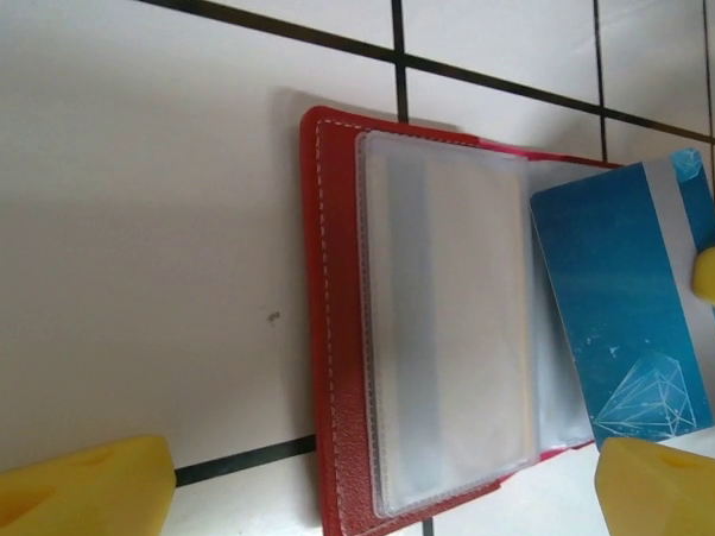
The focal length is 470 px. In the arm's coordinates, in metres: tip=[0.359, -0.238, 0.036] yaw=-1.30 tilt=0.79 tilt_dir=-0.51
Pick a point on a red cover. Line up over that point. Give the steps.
Red cover: pixel (352, 525)
Spot straight below the gripper: (339, 440)
Offset right in the image ≈ 0.004 m
Offset up in the image ≈ -0.021 m
Image right, in the arm's axes = (cos(yaw), sin(yaw)) = (cos(-1.30), sin(-1.30)) = (0.267, -0.964)
Image up, in the arm's axes = (-sin(yaw), cos(yaw)) = (0.964, 0.267)
Move = offset right × image right + offset up × image up = 0.004 × (0.267, -0.964) + (-0.021) × (0.964, 0.267) = (-0.019, -0.009) m
New position = tip + move = (0.359, -0.238) + (-0.019, -0.009) = (0.340, -0.247) m
Distance to move = √((-0.019)² + (-0.009)²) = 0.021 m
Lined up before moving (within 0.02 m)? 0.021 ≥ 0.02, so no
